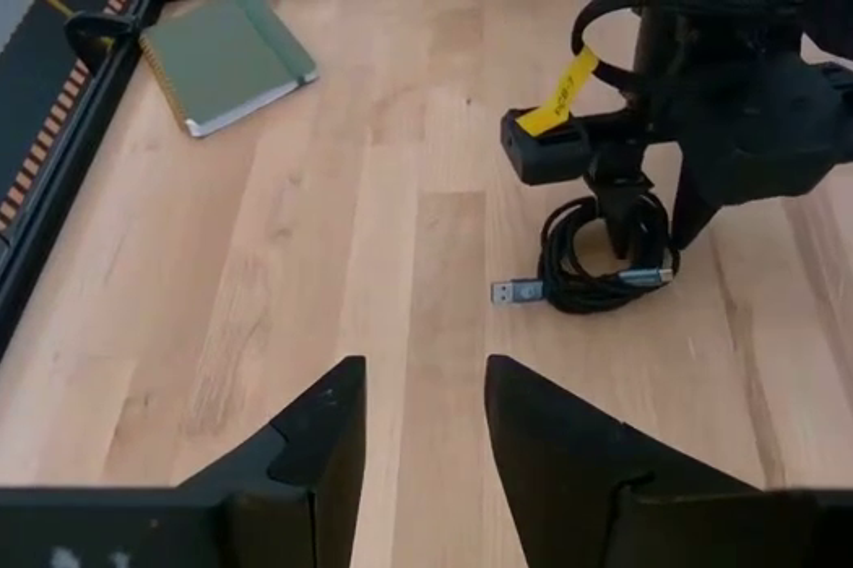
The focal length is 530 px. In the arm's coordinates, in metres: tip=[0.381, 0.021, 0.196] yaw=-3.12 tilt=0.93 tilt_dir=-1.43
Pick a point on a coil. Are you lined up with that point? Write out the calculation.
Coil: at (593, 283)
Spot straight below the gripper: (462, 535)
Error right in the image ≈ 0.091 m
Error up in the image ≈ 0.132 m
Image right, in the arm's axes = (cos(yaw), sin(yaw)) = (cos(-3.12), sin(-3.12)) = (-1.000, -0.022)
Image up, in the arm's axes = (-sin(yaw), cos(yaw)) = (0.022, -1.000)
Move = error right × image right + error up × image up = 0.091 × (-1.000, -0.022) + 0.132 × (0.022, -1.000) = (-0.088, -0.134) m
Target = tip + move = (0.381, 0.021) + (-0.088, -0.134) = (0.293, -0.113) m
Distance to move = √((-0.088)² + (-0.134)²) = 0.160 m
Lined up (within 0.02 m)? 0.160 ≥ 0.02, so no
